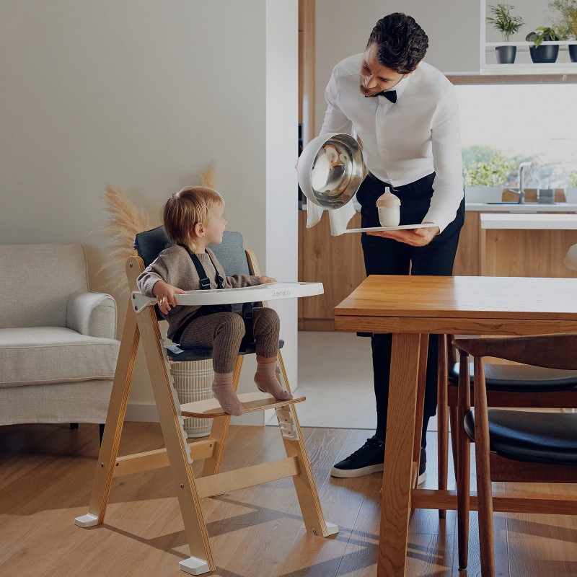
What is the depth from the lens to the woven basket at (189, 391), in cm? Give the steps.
Edge pixels: (191, 360), (195, 438)
True span across the line of sight ≈ 31.2 cm
Apparent span = √((195 − 191)² + (438 − 360)²) = 78 px
Focal length ≈ 790 px
Distance = focal length × true span ÷ apparent span = 790 × 31.2 ÷ 78 = 316.0 cm
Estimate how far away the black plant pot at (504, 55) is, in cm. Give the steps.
Edge pixels: (495, 50), (516, 50)
True span across the line of sight ≈ 14.7 cm
Apparent span = 516 − 495 = 21 px
Distance = focal length × true span ÷ apparent span = 790 × 14.7 ÷ 21 = 553.0 cm
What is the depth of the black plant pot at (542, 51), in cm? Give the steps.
Edge pixels: (529, 53), (558, 53)
True span across the line of sight ≈ 19.1 cm
Apparent span = 558 − 529 = 29 px
Distance = focal length × true span ÷ apparent span = 790 × 19.1 ÷ 29 = 520.3 cm
